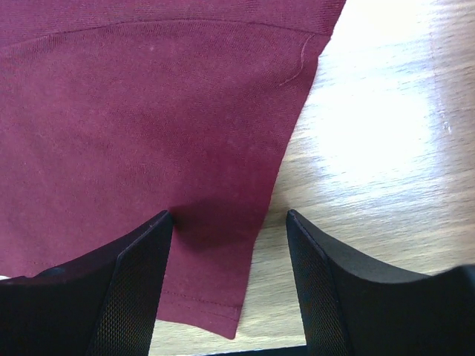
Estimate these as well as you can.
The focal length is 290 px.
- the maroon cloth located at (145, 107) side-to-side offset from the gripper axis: Left 3.8 cm
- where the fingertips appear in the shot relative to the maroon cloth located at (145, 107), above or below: Below
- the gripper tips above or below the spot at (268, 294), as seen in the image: Above
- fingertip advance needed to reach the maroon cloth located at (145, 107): 3.4 cm
